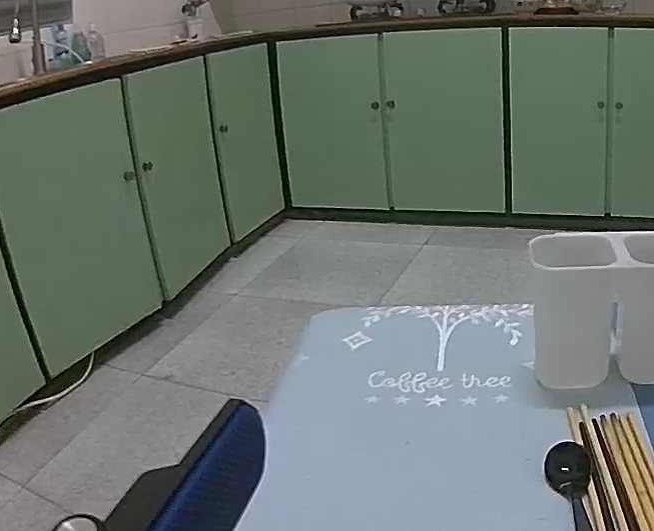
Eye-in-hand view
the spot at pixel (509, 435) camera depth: 0.464 metres
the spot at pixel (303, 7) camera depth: 2.759 metres
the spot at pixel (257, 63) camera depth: 2.297 metres
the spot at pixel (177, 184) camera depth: 1.916 metres
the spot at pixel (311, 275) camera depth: 2.069 metres
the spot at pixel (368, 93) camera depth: 2.250 metres
